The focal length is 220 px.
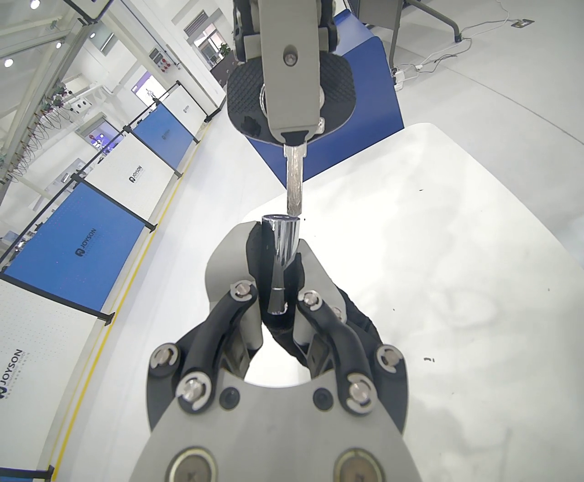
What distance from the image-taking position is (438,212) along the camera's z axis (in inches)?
14.77

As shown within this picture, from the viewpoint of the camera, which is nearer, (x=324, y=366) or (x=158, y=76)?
(x=324, y=366)

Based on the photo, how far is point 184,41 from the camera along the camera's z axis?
4.597 meters

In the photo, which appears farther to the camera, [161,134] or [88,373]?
[161,134]

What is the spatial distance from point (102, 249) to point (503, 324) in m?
3.460

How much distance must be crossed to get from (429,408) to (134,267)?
3.437 metres

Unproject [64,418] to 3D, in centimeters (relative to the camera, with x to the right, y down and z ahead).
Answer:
(-210.5, 169.5, 188.3)

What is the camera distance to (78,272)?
2.351m

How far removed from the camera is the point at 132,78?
188.97 inches

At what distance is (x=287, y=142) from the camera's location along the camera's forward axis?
0.094m

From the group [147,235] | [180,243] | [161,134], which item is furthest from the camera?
[161,134]

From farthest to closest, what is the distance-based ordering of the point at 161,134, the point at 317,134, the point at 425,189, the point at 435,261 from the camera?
the point at 161,134 → the point at 425,189 → the point at 435,261 → the point at 317,134

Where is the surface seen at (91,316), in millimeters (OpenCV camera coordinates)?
(-2139, 802, 2373)

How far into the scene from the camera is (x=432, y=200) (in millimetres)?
395

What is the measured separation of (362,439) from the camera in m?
0.051

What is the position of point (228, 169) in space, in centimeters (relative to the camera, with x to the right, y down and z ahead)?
(-67.4, -101.2, 288.8)

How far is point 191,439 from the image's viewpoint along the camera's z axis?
51mm

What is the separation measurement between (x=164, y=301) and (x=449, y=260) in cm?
215.8

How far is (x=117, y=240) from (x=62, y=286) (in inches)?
33.41

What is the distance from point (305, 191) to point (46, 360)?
9.856 feet

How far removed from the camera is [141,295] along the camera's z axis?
91.30 inches

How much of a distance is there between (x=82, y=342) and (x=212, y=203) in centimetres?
208.5

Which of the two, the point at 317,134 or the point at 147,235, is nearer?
the point at 317,134
